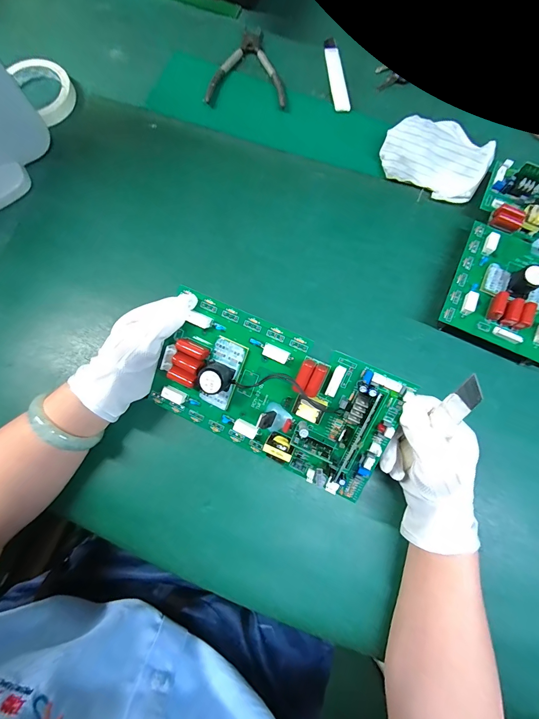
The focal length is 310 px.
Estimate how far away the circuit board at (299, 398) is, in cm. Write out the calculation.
Edges: (172, 336), (386, 446)
Actual span ≈ 21.7 cm
Apparent span = √((386 − 172)² + (446 − 336)²) = 241 px
Distance = focal length × actual span / apparent span = 310 × 21.7 / 241 = 27.9 cm
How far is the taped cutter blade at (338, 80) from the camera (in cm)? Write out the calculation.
Edges: (328, 39), (343, 113)
Actual span ≈ 10.8 cm
Apparent span = √((343 − 328)² + (113 − 39)²) = 76 px
Distance = focal length × actual span / apparent span = 310 × 10.8 / 76 = 44.1 cm
